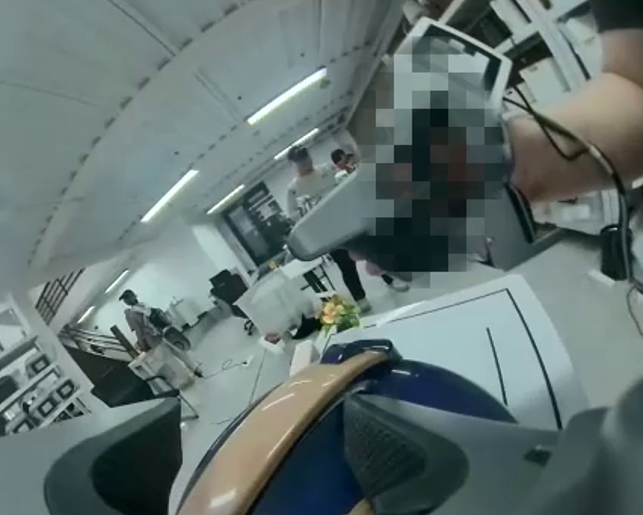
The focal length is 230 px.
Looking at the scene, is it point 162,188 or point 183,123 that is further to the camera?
point 162,188

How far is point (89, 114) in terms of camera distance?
3.664 feet

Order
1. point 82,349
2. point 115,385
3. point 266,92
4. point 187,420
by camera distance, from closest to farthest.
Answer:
1. point 115,385
2. point 187,420
3. point 266,92
4. point 82,349

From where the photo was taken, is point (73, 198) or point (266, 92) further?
point (266, 92)

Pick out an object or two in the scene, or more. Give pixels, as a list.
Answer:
- tan handle (269, 426)

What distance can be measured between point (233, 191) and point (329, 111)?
9.682ft

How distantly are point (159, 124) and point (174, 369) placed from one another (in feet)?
10.48

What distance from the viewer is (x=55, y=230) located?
5.060 feet

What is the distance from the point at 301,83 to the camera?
2706 millimetres

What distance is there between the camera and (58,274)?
1.97 meters

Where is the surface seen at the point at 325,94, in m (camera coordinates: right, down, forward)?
(0.211, -3.258, 4.232)

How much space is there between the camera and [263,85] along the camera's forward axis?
2720 mm

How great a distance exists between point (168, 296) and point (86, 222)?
8.828 ft

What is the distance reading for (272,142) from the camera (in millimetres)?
4987

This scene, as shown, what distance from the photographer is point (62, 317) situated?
3093mm

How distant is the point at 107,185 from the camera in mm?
2011

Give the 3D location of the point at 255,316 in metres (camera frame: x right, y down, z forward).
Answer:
(-0.453, 0.412, 1.509)

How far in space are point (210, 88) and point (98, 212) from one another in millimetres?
2248
